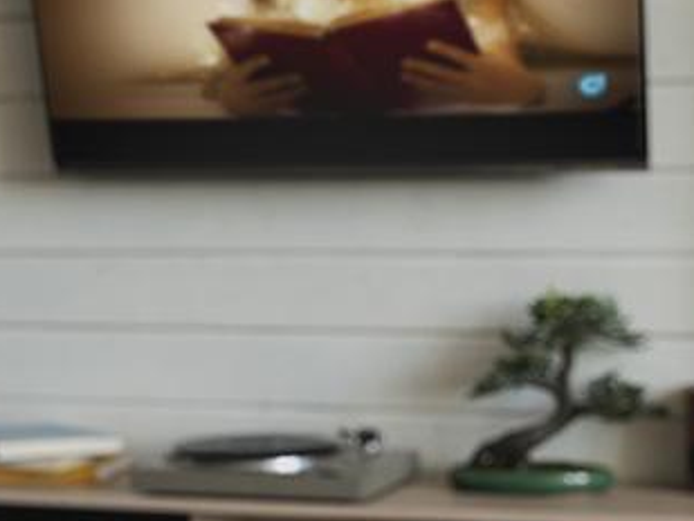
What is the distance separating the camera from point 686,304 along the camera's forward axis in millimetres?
3641

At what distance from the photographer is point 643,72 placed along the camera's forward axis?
3523 millimetres

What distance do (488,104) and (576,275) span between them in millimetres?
368

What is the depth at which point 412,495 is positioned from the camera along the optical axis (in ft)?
12.0

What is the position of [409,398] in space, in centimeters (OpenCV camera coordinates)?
(12, 27, 385)

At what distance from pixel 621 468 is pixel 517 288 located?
403 millimetres

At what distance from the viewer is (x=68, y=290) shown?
13.3 ft

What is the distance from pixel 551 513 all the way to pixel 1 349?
132 centimetres

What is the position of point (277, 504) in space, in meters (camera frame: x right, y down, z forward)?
(-0.13, 0.46, 3.66)

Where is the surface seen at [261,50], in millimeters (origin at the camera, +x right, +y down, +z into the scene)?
(-164, -404, 3773)

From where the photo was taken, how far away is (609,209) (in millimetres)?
3661

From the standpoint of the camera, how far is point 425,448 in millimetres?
3858

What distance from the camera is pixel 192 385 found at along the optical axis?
401 cm

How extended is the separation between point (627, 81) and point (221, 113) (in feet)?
2.66

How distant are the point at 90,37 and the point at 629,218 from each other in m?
1.13

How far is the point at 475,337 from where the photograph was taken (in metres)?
3.78

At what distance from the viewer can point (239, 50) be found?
3.80m

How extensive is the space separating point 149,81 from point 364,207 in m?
0.50
